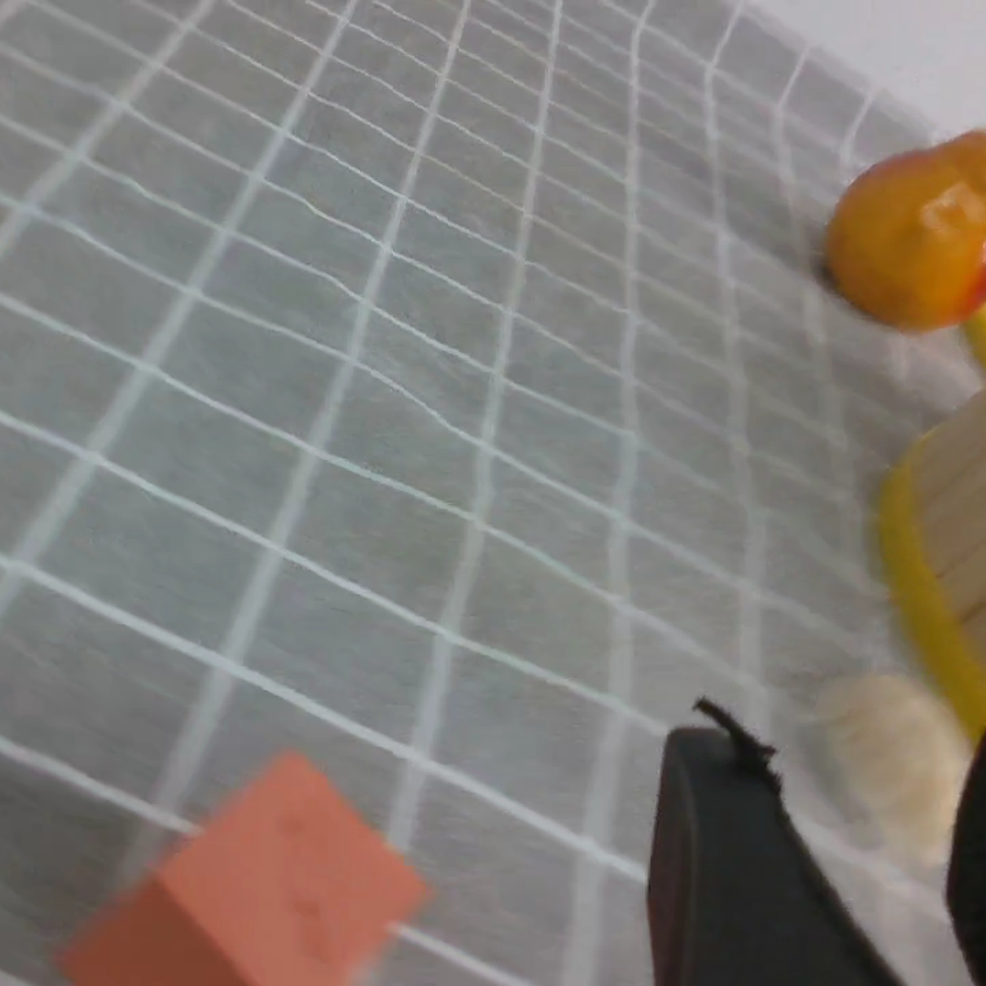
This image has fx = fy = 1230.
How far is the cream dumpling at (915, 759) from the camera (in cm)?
33.1
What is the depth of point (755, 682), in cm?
35.1
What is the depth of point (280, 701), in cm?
26.0
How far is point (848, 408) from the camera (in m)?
0.50
